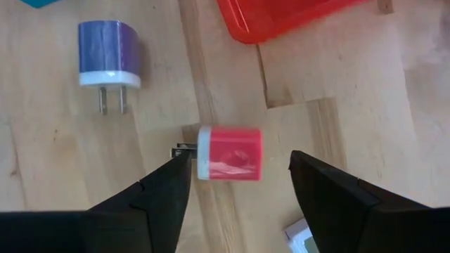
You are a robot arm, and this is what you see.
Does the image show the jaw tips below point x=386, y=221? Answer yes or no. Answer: no
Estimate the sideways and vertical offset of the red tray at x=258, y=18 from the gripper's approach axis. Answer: right 11 mm and up 67 mm
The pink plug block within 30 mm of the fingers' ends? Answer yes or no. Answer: yes
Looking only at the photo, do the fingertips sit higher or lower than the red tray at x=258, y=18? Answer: lower
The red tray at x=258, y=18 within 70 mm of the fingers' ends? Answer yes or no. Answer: no
